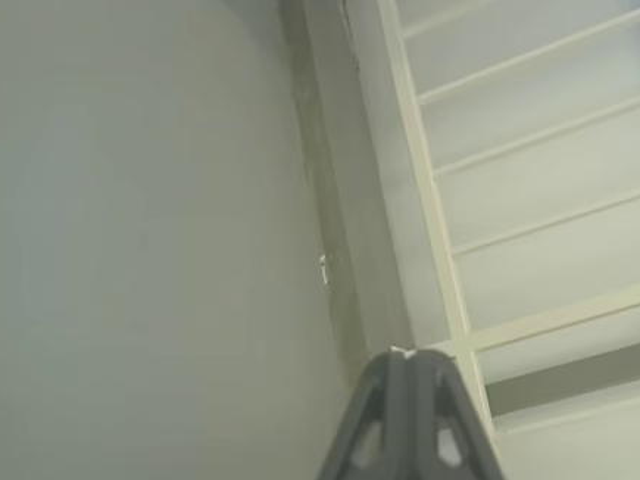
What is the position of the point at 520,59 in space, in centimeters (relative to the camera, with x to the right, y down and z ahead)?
(36.0, -32.3, 125.7)

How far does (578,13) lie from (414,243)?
1.696 ft

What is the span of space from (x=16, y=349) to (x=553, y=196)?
2.719 feet

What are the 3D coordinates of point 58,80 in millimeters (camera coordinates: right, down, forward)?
(-328, -203, 971)

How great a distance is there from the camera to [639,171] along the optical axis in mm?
1114

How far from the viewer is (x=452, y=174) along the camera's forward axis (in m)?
1.294

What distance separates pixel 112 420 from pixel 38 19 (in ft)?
1.717

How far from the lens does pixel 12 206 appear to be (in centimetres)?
83.5

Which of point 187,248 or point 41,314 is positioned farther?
point 187,248

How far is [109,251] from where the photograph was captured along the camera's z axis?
3.087 feet

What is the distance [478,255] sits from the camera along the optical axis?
1.241 meters

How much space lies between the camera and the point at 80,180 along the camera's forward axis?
0.941 m

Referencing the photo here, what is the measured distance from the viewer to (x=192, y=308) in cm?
104.1

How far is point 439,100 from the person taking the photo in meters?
1.336

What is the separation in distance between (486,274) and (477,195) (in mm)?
144

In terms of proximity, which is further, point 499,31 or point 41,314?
point 499,31

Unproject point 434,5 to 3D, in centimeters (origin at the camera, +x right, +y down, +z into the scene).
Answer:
(22.4, -45.5, 137.9)

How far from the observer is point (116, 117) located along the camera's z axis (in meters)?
1.049

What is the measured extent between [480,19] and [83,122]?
28.93 inches

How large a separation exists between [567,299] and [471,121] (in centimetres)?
37.2
